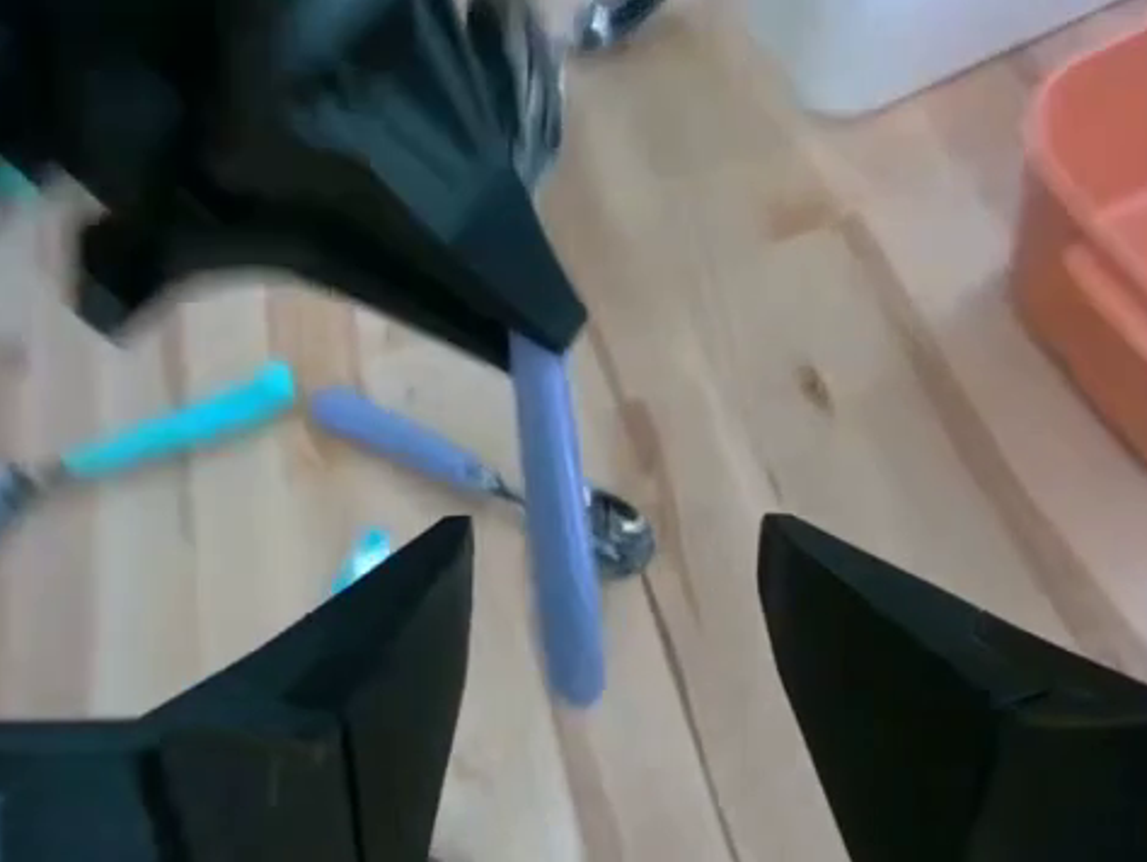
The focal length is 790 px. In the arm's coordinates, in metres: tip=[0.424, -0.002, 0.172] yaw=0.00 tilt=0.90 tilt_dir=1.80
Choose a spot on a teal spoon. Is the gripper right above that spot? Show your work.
Teal spoon: pixel (129, 449)
Going straight down, the gripper lands at: (739, 727)
Gap right in the image ≈ -0.248 m
Gap up in the image ≈ 0.118 m
Image right, in the arm's axes = (cos(yaw), sin(yaw)) = (cos(0.00), sin(0.00)) = (1.000, 0.000)
Image up, in the arm's axes = (-sin(yaw), cos(yaw)) = (0.000, 1.000)
Move = gap right × image right + gap up × image up = -0.248 × (1.000, 0.000) + 0.118 × (0.000, 1.000) = (-0.248, 0.118) m
Target = tip + move = (0.424, -0.002) + (-0.248, 0.118) = (0.176, 0.116) m
Distance to move = √((-0.248)² + 0.118²) = 0.275 m
Lined up (within 0.02 m)? 0.275 ≥ 0.02, so no
